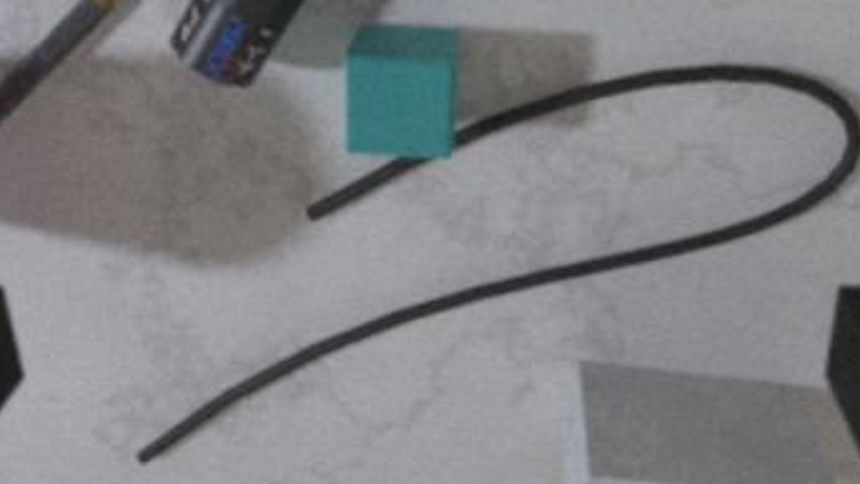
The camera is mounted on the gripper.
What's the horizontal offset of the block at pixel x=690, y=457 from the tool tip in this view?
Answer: Right by 3.1 inches.
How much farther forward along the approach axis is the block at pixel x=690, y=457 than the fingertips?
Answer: 8.4 inches.
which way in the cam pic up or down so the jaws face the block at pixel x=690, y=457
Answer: Down.
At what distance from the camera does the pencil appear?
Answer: 14.5 inches.
